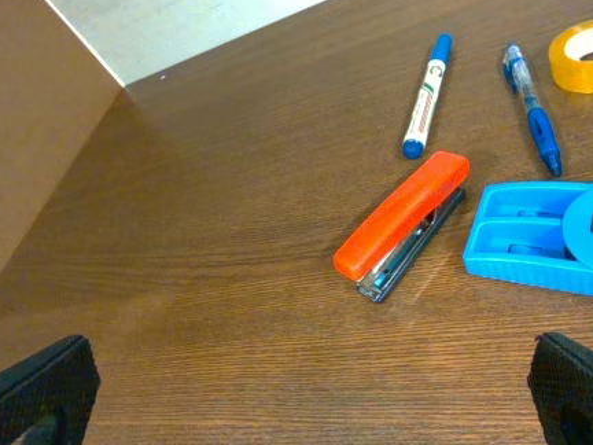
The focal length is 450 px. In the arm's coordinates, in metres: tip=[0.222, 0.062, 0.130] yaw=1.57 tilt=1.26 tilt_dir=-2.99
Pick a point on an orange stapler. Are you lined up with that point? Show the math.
Orange stapler: at (378, 253)
Going straight down, the gripper lands: below the image
Offset right in the image ~ -0.015 m
Offset up in the image ~ 0.106 m
Image right, in the arm's axes = (cos(yaw), sin(yaw)) = (cos(1.57), sin(1.57)) = (0.001, 1.000)
Image up, in the arm's axes = (-sin(yaw), cos(yaw)) = (-1.000, 0.001)
Move = offset right * image right + offset up * image up = -0.015 * (0.001, 1.000) + 0.106 * (-1.000, 0.001) = (-0.106, -0.015) m
Goal = tip + move = (0.222, 0.062) + (-0.106, -0.015) = (0.116, 0.047) m
Distance to move = sqrt((-0.106)**2 + (-0.015)**2) = 0.107 m
Lined up (within 0.02 m)? 0.107 >= 0.02, so no
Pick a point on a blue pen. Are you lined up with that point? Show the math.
Blue pen: at (515, 66)
Going straight down, the gripper lands: below the image
Offset right in the image ~ 0.098 m
Offset up in the image ~ 0.256 m
Image right, in the arm's axes = (cos(yaw), sin(yaw)) = (cos(1.57), sin(1.57)) = (0.001, 1.000)
Image up, in the arm's axes = (-sin(yaw), cos(yaw)) = (-1.000, 0.001)
Move = offset right * image right + offset up * image up = 0.098 * (0.001, 1.000) + 0.256 * (-1.000, 0.001) = (-0.256, 0.098) m
Goal = tip + move = (0.222, 0.062) + (-0.256, 0.098) = (-0.034, 0.160) m
Distance to move = sqrt((-0.256)**2 + 0.098**2) = 0.274 m
Lined up (within 0.02 m)? 0.274 >= 0.02, so no
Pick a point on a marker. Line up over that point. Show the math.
Marker: at (430, 89)
Going straight down, the gripper lands: below the image
Offset right in the image ~ 0.035 m
Offset up in the image ~ 0.260 m
Image right, in the arm's axes = (cos(yaw), sin(yaw)) = (cos(1.57), sin(1.57)) = (0.001, 1.000)
Image up, in the arm's axes = (-sin(yaw), cos(yaw)) = (-1.000, 0.001)
Move = offset right * image right + offset up * image up = 0.035 * (0.001, 1.000) + 0.260 * (-1.000, 0.001) = (-0.260, 0.035) m
Goal = tip + move = (0.222, 0.062) + (-0.260, 0.035) = (-0.038, 0.097) m
Distance to move = sqrt((-0.260)**2 + 0.035**2) = 0.262 m
Already lined up (within 0.02 m)? 0.262 >= 0.02, so no
